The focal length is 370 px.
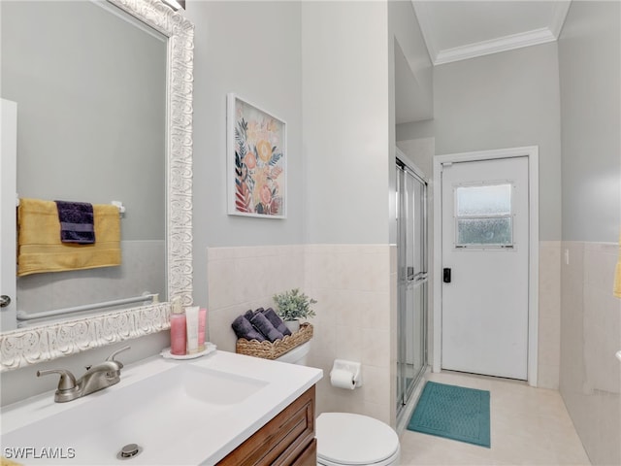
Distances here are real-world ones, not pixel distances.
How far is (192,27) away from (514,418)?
9.69 feet

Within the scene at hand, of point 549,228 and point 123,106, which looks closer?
point 123,106

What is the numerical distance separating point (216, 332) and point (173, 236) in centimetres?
44

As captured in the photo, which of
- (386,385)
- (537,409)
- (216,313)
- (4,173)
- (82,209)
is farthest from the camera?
(537,409)

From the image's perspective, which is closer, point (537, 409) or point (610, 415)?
point (610, 415)

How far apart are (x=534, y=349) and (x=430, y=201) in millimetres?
1489

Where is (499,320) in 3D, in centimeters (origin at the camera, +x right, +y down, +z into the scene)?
(163, 76, 319)

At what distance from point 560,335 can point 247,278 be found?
267cm

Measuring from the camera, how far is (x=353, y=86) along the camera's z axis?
79.0 inches

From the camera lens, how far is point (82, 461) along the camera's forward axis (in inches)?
32.2

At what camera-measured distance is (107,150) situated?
42.4 inches

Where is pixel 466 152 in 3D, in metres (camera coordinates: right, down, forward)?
(1.38, -0.71, 3.27)

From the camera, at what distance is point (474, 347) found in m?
3.27

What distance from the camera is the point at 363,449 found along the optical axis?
149 cm

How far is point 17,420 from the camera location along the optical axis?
2.61 feet

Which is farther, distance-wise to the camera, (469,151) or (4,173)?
(469,151)

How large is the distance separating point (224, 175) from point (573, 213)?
236 centimetres

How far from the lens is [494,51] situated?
3193mm

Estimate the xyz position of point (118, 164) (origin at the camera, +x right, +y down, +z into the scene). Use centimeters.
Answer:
(-57, -21, 111)

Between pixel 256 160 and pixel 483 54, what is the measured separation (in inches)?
103

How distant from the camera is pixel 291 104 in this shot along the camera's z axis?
2.04 meters

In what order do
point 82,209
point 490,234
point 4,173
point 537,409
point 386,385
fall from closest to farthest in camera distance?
point 4,173 < point 82,209 < point 386,385 < point 537,409 < point 490,234

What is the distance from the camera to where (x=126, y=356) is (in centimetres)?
113
